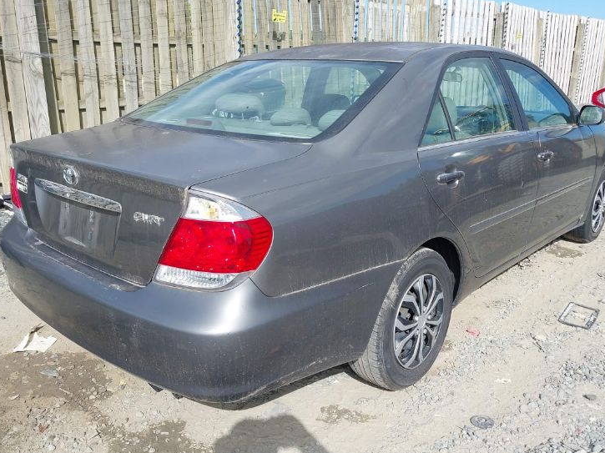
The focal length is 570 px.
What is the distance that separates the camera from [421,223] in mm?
2726

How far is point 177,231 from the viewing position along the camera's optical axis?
82.9 inches

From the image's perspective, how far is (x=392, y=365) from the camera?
2.78 m

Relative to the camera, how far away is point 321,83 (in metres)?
3.05

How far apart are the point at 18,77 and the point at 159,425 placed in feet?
14.2

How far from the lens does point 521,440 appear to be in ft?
8.38

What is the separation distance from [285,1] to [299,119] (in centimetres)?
543

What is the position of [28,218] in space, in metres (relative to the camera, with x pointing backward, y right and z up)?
(-2.80, -1.32, 0.04)

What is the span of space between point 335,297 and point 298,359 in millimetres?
286

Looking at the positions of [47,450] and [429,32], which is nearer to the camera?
[47,450]

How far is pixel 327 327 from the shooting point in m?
2.34

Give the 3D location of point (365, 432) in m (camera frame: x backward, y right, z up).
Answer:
(-2.65, 0.29, -0.95)

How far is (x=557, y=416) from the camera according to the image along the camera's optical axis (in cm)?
272

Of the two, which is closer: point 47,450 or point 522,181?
point 47,450

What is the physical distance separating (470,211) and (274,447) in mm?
1571

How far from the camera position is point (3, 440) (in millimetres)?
2572

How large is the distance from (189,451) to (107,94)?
4712mm

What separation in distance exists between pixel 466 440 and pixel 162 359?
1414 mm

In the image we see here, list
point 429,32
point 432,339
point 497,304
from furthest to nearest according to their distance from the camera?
point 429,32 > point 497,304 > point 432,339

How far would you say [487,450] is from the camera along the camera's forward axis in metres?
2.49

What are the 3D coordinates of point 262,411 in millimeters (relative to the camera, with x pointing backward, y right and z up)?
(-2803, -194, -902)

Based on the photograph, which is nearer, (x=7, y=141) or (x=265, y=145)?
(x=265, y=145)

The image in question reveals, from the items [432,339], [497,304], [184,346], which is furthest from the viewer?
[497,304]
